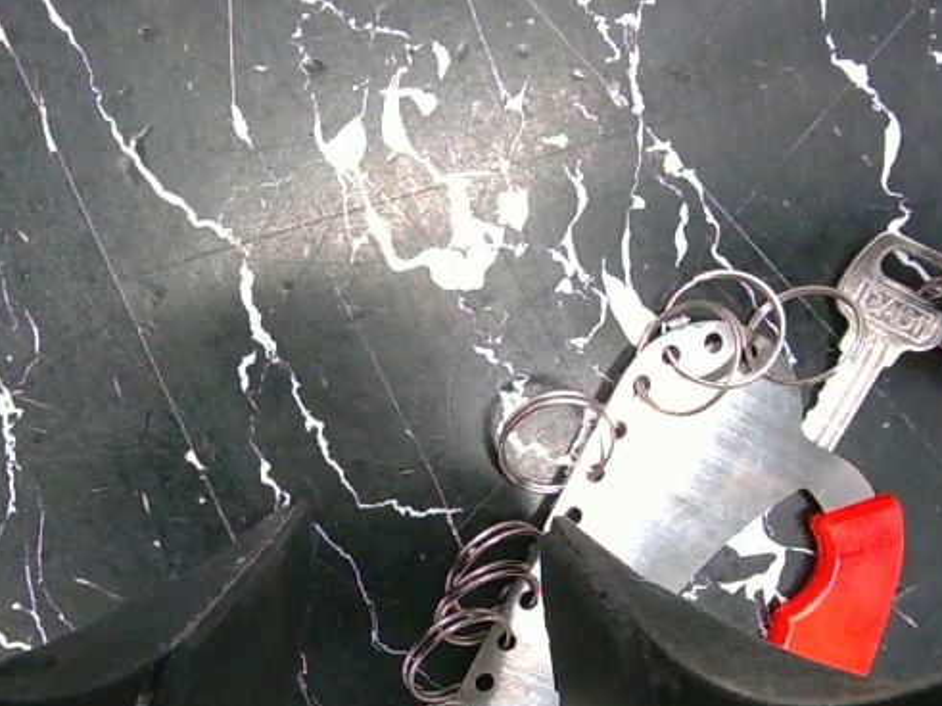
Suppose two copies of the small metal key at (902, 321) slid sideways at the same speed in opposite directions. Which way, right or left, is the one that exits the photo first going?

Right.

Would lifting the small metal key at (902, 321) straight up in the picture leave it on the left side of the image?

No.

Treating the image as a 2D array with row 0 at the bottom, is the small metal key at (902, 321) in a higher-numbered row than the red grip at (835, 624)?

Yes.

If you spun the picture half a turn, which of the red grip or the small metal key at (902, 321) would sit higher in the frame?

The red grip.

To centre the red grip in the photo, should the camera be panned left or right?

Right.

